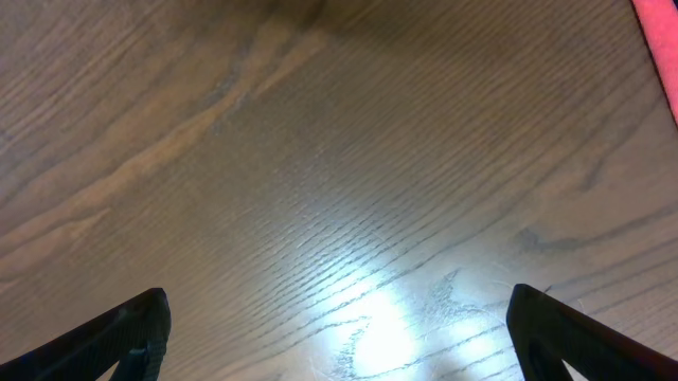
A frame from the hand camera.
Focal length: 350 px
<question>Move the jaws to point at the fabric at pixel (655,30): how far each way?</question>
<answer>right 19.2 centimetres and up 7.3 centimetres</answer>
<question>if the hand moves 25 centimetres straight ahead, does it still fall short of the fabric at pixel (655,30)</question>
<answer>no</answer>
